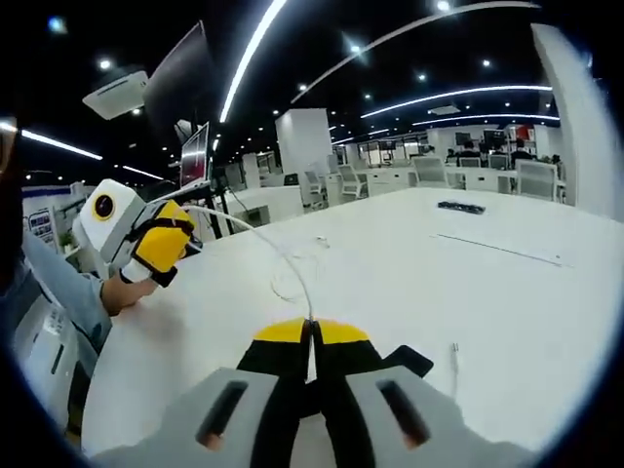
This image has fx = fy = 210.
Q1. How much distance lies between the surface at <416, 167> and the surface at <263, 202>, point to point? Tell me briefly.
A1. ~190 cm

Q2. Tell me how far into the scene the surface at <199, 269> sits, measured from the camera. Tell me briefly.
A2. About 38 cm from the camera.

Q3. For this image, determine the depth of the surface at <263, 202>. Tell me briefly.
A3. It's roughly 214 cm from the lens.

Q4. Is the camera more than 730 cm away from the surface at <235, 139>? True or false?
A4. false

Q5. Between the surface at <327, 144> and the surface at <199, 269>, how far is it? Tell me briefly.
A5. Somewhere around 510 cm.

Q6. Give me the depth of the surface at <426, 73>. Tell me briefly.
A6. Roughly 273 cm from the viewpoint.

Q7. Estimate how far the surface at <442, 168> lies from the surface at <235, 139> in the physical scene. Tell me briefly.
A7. Looks like 535 cm.

